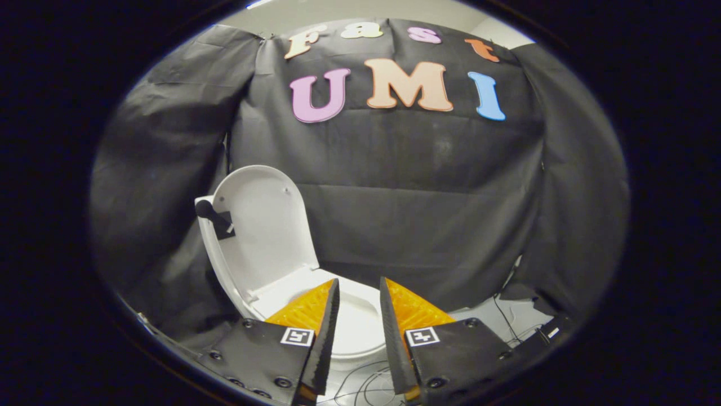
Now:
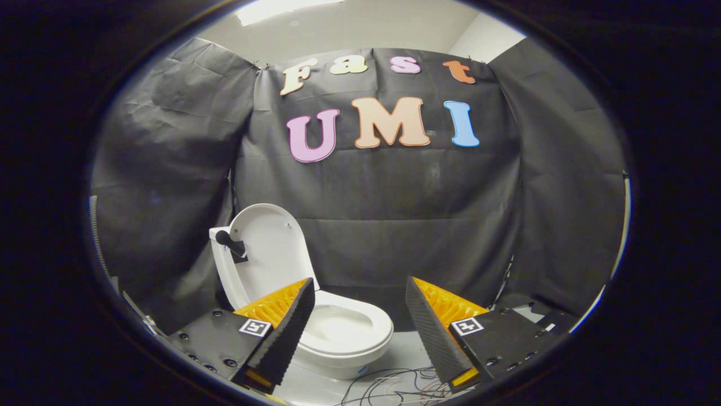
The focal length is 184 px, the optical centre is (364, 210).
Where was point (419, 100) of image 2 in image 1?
[441, 67]
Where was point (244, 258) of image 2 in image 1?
[231, 233]
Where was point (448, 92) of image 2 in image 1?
[472, 64]
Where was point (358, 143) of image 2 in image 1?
[371, 102]
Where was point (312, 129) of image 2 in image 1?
[319, 88]
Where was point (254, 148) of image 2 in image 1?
[253, 110]
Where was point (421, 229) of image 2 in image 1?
[436, 203]
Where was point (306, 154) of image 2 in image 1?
[311, 114]
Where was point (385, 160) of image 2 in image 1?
[401, 122]
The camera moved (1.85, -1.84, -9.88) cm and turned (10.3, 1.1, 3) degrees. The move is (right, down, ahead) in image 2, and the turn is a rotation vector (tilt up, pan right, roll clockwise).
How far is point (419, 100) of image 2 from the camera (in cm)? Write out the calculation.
Same point in image 1: (441, 67)
Lens distortion: too large to triangulate
Depth: about 69.6 cm
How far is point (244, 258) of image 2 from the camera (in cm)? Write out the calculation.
Same point in image 1: (231, 233)
Lens distortion: too large to triangulate
Depth: about 44.7 cm
